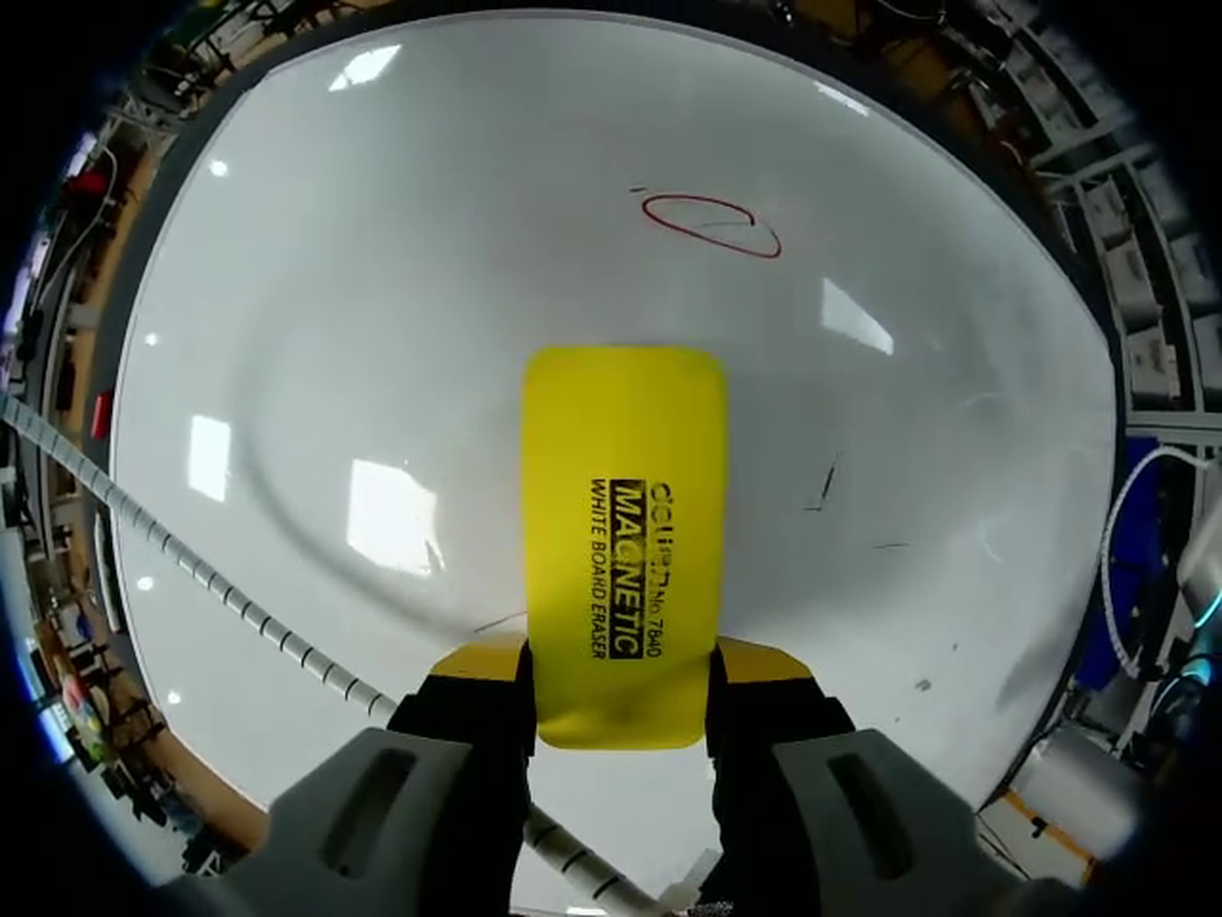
Question: If I tell someone to run a cable straight from the camera to one object, which needs more cable, the red scribble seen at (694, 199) or the yellow eraser?
[A] the red scribble
[B] the yellow eraser
Answer: A

Question: Dragging both straight at the camera, does the red scribble reach it after the yellow eraser?
[A] no
[B] yes
Answer: B

